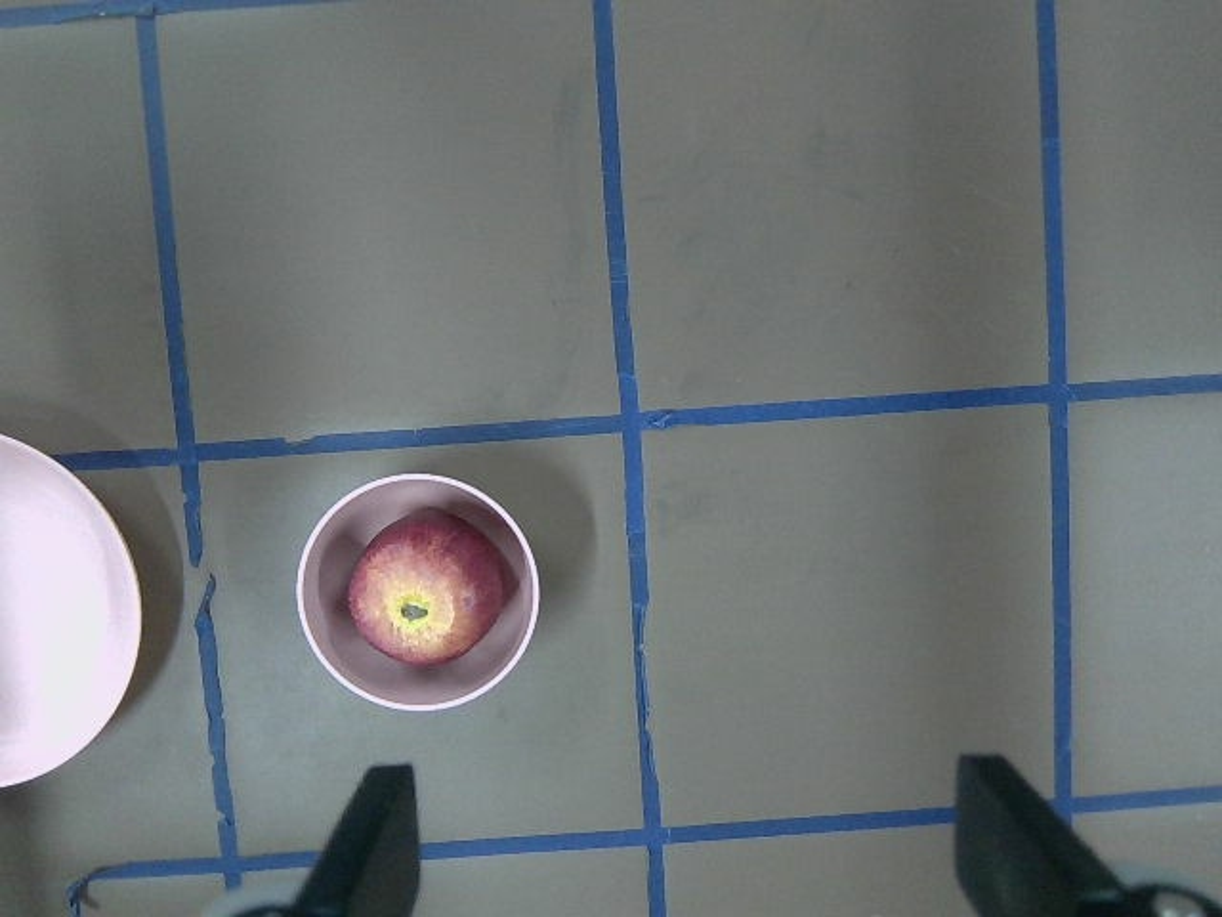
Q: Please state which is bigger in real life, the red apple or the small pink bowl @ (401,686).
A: The small pink bowl.
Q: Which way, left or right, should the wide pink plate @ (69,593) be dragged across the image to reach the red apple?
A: Right.
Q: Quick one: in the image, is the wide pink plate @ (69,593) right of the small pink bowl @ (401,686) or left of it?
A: Left.
